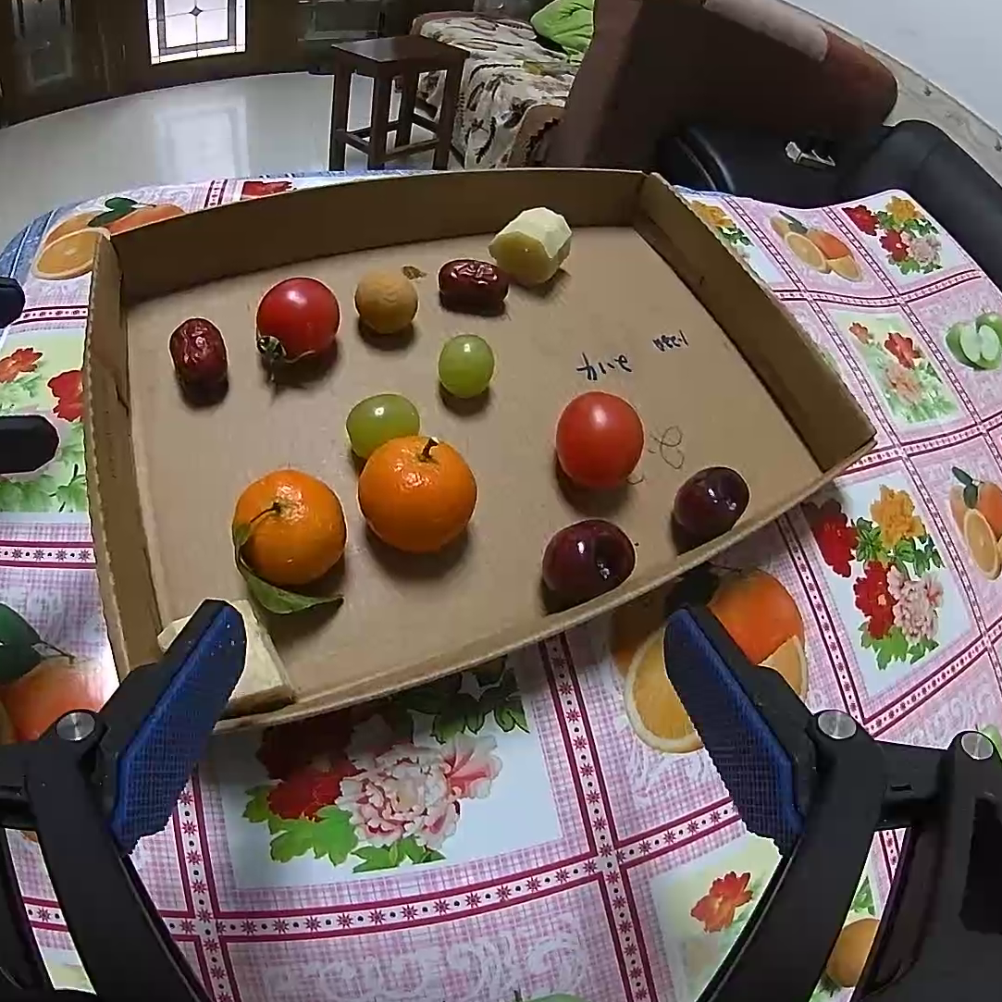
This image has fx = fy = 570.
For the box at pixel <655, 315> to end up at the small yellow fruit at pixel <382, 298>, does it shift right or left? left
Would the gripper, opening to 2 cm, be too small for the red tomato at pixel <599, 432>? yep
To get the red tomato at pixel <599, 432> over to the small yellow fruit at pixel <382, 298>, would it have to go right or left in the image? left
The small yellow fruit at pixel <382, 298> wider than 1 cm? yep
